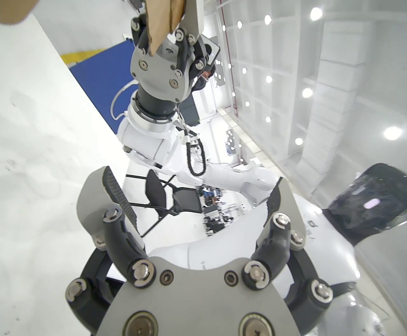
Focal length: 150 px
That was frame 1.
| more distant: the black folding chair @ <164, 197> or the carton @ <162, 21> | The black folding chair |
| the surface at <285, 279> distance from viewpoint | 0.33 m |
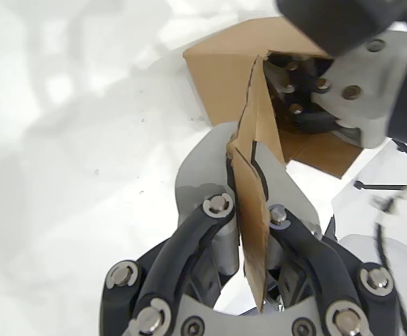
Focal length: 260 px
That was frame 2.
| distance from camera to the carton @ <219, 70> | 0.17 m |
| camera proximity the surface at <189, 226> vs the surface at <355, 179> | The surface at <189, 226> |
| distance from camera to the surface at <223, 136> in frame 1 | 6.60 m |
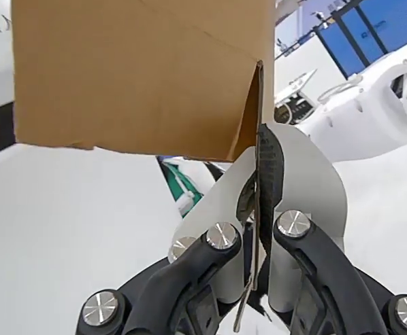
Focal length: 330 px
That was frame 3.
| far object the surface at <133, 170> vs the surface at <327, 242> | The surface at <133, 170> |
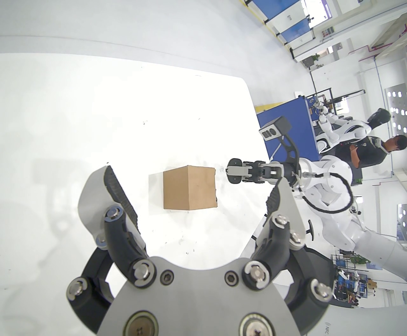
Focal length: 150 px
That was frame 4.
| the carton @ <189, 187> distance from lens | 0.28 m |
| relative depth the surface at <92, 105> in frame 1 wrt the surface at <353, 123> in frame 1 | -2.38 m |
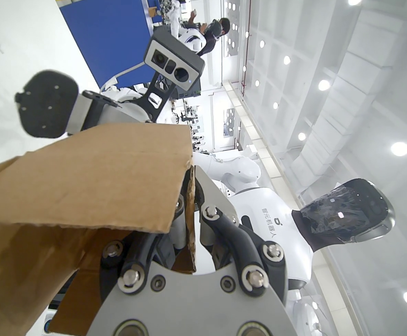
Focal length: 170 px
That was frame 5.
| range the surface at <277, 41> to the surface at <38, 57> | 6.07 m |
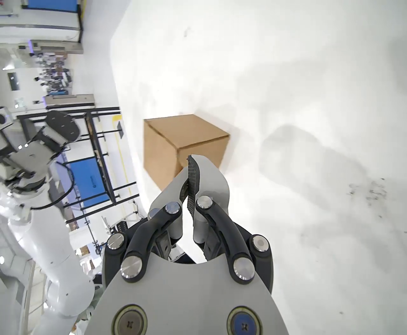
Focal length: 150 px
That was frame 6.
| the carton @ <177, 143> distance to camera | 0.16 m |
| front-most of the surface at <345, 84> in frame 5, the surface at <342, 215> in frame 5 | The surface at <342, 215> in frame 5 |
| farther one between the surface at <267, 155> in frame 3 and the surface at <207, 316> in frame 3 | The surface at <267, 155> in frame 3 |
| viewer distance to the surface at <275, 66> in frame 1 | 4.20 m |
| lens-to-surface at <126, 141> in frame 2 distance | 0.22 m |
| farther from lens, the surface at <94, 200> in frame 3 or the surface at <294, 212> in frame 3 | The surface at <94, 200> in frame 3 |
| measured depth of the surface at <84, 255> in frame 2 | 0.24 m |
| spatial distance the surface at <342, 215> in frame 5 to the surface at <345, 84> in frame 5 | 3.93 m |
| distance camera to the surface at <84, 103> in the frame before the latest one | 0.14 m |
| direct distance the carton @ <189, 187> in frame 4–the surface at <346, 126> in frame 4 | 2.65 m |
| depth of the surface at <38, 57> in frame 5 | 0.34 m |
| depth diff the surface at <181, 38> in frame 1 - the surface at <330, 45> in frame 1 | -2.51 m |
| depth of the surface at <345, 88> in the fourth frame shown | 4.57 m |
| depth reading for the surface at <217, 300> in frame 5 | 0.05 m |
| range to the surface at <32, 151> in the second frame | 0.19 m |
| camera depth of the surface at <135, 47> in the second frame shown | 0.19 m |
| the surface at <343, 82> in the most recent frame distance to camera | 0.10 m |
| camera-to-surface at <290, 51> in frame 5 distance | 4.33 m |
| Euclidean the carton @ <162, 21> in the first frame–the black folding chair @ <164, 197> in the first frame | 1.83 m |
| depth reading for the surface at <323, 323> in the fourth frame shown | 0.32 m |
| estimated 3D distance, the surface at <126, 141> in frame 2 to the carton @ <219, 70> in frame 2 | 0.10 m |
